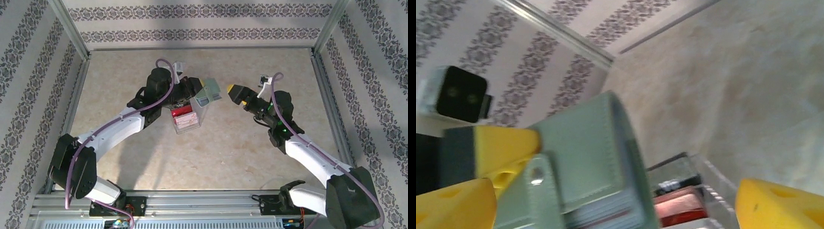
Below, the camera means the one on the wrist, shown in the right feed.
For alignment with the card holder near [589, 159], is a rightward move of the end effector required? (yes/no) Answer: no
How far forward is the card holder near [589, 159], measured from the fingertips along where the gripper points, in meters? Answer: 0.055
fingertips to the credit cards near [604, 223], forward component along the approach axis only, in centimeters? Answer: 3.6
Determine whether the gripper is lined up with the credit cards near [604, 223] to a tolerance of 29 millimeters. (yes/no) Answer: no
